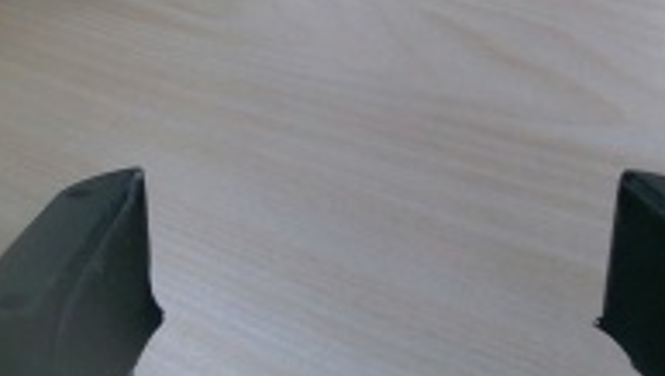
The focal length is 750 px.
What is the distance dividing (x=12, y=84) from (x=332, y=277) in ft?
0.406

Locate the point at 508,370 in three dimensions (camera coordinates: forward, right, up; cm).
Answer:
(17.1, 3.9, -4.1)

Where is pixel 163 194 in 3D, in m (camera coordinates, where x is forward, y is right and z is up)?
(0.204, -0.046, -0.002)

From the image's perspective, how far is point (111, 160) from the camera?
21.2 centimetres

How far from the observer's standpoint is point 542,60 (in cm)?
22.5

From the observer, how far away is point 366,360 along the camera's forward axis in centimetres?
17.4

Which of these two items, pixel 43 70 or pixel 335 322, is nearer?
pixel 335 322

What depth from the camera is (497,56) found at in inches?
8.93

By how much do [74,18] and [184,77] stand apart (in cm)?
5.1

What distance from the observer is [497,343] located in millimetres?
175

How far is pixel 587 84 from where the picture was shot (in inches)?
8.61

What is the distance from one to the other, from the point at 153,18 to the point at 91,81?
0.104 feet

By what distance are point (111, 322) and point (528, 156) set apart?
145 millimetres

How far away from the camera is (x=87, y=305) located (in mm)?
76

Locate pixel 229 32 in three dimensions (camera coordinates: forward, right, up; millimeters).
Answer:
(240, -33, 50)

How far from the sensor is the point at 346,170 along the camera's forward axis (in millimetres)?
206

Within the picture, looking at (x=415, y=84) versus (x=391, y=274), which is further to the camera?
(x=415, y=84)

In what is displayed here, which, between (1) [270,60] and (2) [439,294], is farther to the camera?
(1) [270,60]

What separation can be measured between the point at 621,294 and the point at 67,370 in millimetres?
69

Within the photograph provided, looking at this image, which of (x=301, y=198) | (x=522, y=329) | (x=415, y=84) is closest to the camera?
(x=522, y=329)

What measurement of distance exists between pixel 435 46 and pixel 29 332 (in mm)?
183

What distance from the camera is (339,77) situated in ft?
0.741

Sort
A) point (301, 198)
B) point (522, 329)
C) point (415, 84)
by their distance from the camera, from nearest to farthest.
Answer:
point (522, 329) < point (301, 198) < point (415, 84)
